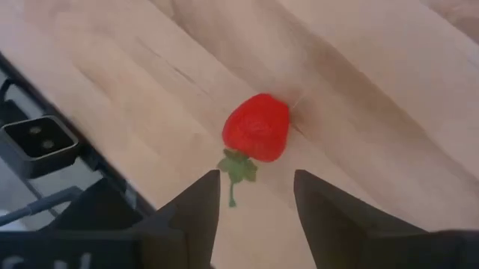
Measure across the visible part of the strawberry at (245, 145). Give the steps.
Physical span ≈ 5.8 cm
Endpoints: (223, 170), (283, 103)
Span in the image = √((283 − 223)² + (170 − 103)²) = 90 px
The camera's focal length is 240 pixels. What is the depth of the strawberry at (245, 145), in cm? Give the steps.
Depth = focal length × physical span ÷ span in the image = 240 × 5.8 ÷ 90 = 15.5 cm
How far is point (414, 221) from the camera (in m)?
0.151
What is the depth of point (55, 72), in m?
0.234
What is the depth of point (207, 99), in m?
0.181
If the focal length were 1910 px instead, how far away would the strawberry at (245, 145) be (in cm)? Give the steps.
Depth = focal length × physical span ÷ span in the image = 1910 × 5.8 ÷ 90 = 123.1 cm
